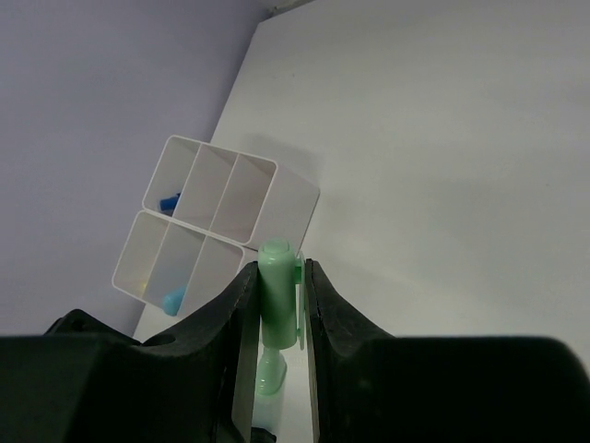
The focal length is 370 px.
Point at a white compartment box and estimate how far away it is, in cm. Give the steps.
Location: (242, 197)
Endpoints: (155, 169), (308, 220)
Span in the image = sqrt((308 - 155)**2 + (220 - 169)**2) = 161 px
True span ~ 19.5 cm
Depth = focal length * true span / span in the image = 370 * 19.5 / 161 = 44.8 cm
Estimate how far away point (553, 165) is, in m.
0.260
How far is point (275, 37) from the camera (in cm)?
63.0
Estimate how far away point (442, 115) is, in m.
0.339
